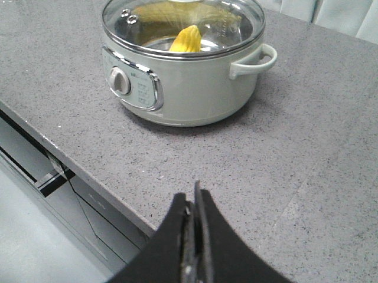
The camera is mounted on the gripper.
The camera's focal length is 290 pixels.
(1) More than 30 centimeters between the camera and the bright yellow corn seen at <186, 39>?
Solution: Yes
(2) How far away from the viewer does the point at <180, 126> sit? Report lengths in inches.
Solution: 17.0
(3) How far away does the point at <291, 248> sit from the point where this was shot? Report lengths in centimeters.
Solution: 33.1
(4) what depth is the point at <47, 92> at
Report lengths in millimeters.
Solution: 514
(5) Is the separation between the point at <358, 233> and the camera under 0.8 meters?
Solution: Yes
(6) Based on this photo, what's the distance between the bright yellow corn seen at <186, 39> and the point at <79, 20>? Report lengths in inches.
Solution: 14.2
